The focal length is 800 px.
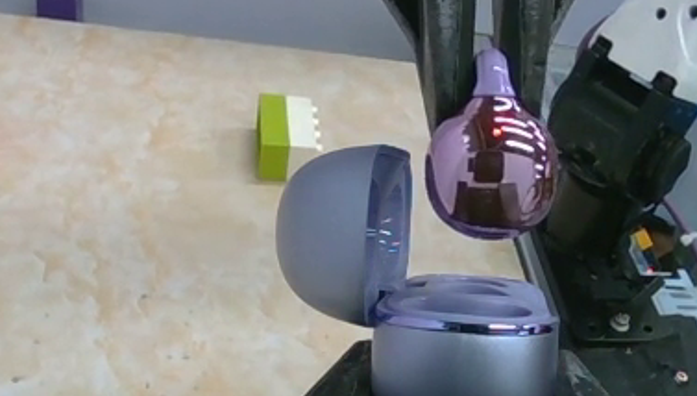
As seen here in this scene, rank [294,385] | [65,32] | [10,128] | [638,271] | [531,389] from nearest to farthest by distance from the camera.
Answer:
[531,389]
[294,385]
[638,271]
[10,128]
[65,32]

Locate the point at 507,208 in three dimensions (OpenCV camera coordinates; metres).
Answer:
(0.020, 0.001, 0.100)

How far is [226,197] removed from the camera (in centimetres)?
56.9

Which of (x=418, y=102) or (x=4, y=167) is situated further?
(x=418, y=102)

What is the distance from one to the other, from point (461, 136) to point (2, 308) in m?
0.42

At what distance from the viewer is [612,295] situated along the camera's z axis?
0.52 meters

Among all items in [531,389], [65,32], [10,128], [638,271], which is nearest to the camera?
[531,389]

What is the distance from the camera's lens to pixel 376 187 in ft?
0.38

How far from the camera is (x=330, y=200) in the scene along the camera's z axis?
0.375 ft

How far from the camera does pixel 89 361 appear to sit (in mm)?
444

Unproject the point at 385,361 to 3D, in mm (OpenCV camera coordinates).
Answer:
(5, 23, 110)

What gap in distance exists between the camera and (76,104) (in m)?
0.63

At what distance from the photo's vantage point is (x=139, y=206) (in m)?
0.55

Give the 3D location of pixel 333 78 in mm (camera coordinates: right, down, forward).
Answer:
(-10, -102, 715)

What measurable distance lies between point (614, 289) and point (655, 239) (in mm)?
103

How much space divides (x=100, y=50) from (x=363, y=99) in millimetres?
214

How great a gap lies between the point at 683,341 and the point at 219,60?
43.8 cm

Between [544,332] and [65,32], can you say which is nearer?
[544,332]

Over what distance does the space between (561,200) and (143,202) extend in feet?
0.92

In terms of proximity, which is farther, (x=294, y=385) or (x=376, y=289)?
(x=294, y=385)

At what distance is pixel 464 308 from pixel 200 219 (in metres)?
0.45

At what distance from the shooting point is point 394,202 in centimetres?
12.1

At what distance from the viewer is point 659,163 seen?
47.5cm
